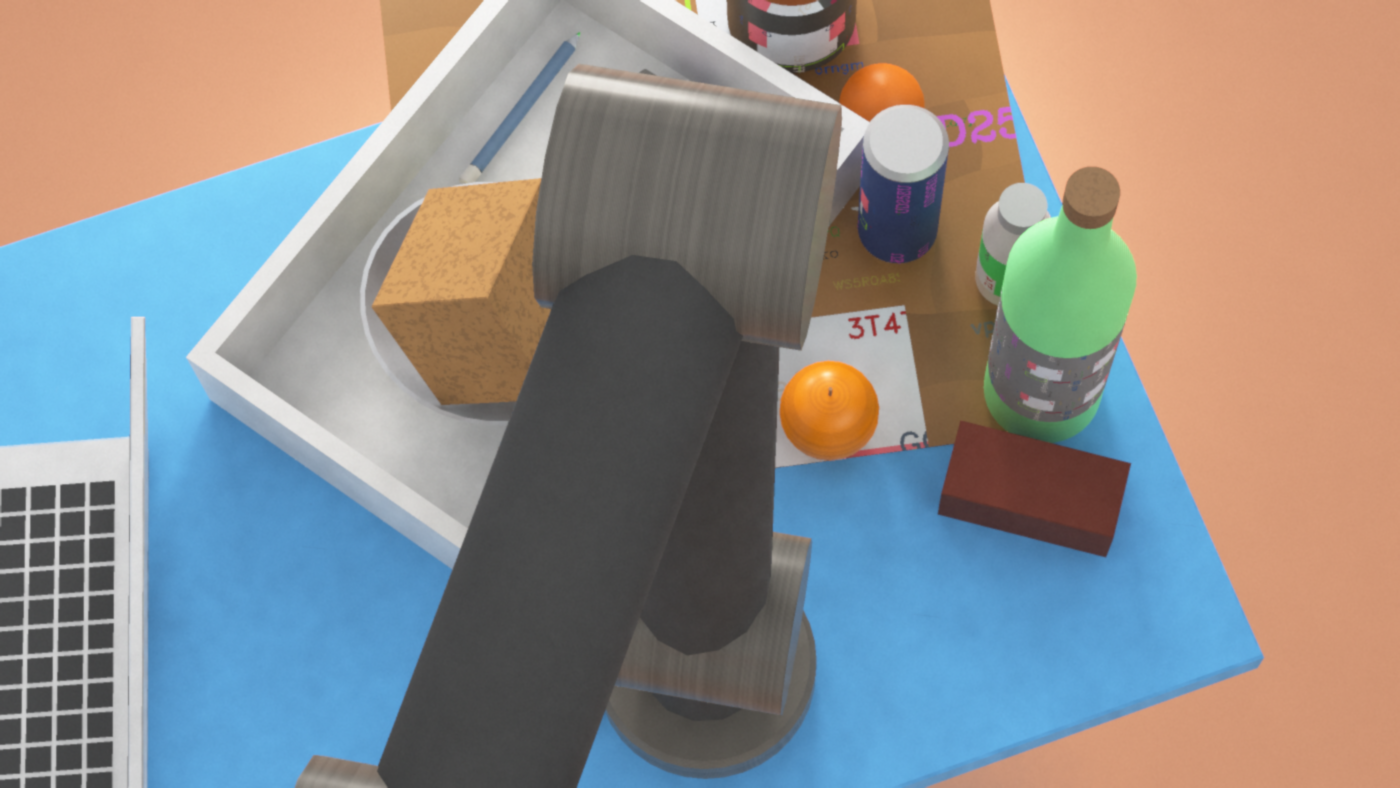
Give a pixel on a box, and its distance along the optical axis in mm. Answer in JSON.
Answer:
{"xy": [1034, 488], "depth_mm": 1681}

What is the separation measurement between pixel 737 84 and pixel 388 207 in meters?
0.247

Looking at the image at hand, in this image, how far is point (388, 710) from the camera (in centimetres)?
168.7

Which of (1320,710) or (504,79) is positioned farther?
(1320,710)

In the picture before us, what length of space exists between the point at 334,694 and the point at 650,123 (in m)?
0.695

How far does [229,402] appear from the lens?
5.668 feet

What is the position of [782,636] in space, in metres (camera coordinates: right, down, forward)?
(0.046, 0.135, 1.504)

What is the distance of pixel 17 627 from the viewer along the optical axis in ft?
5.577

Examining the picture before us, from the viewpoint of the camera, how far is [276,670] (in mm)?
1698

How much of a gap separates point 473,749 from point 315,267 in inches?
29.12

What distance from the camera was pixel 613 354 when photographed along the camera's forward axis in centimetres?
109.3

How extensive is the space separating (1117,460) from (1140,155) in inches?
42.99

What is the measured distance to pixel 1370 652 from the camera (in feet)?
8.322

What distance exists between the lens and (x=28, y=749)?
1.671 m

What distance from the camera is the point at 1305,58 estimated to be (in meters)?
2.758

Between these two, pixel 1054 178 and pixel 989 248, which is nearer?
pixel 989 248

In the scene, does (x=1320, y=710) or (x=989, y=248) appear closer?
(x=989, y=248)

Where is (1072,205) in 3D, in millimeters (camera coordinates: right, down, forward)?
(202, -102, 1466)
